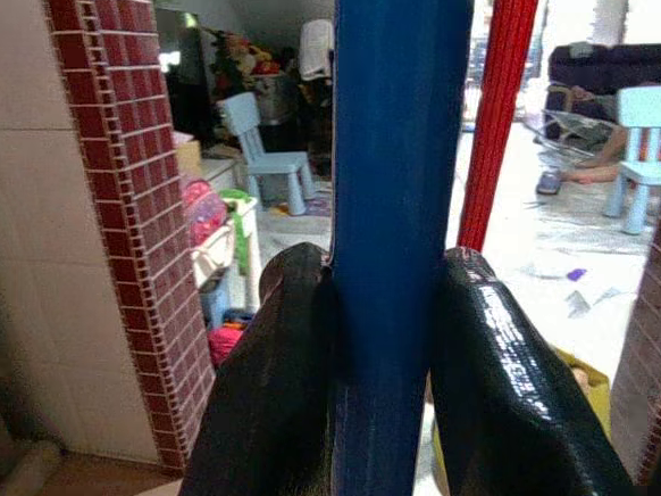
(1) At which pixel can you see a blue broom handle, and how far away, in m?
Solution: (x=394, y=203), 0.073 m
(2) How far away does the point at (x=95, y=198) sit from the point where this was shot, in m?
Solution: 0.791 m.
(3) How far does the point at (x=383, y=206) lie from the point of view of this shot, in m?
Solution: 0.073 m.
